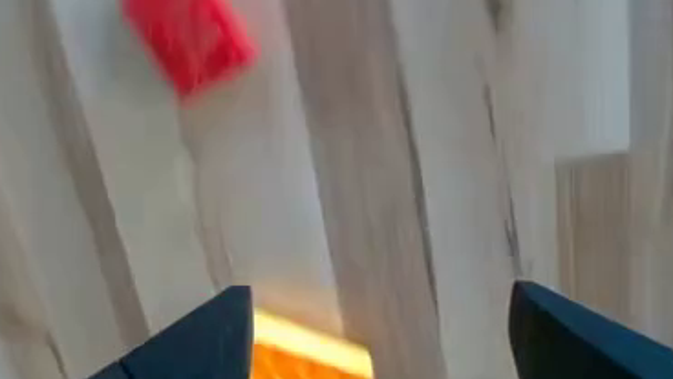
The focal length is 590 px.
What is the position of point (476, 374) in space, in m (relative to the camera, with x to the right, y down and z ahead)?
(0.067, 0.088, 0.281)

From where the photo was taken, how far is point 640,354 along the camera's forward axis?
0.076 metres

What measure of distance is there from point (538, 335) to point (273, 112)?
16.9 centimetres

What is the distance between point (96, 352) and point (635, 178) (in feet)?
0.834

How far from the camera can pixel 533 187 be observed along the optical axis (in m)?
0.254

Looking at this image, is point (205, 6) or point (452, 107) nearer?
point (205, 6)

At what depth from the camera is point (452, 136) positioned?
0.810ft

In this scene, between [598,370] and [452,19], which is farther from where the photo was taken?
[452,19]

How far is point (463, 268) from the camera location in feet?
0.868

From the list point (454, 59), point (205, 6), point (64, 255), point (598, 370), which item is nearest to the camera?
point (598, 370)

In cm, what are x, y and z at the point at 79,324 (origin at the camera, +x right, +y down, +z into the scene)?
(-11.8, 6.2, 26.9)

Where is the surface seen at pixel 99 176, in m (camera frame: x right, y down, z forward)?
(-0.100, -0.005, 0.248)

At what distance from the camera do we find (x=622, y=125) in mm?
247

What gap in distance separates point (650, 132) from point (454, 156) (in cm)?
8.2

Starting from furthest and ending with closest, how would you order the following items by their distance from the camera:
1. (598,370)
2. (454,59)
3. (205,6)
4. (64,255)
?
(64,255) > (454,59) > (205,6) > (598,370)

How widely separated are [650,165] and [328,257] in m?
0.143

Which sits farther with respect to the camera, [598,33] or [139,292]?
[139,292]

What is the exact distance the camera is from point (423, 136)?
0.809ft

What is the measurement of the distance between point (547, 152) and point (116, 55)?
180 millimetres

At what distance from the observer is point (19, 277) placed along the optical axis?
0.261 m

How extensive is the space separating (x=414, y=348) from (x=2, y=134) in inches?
7.96

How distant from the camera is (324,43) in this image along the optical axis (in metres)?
0.235

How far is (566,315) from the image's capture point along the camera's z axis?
0.089 m
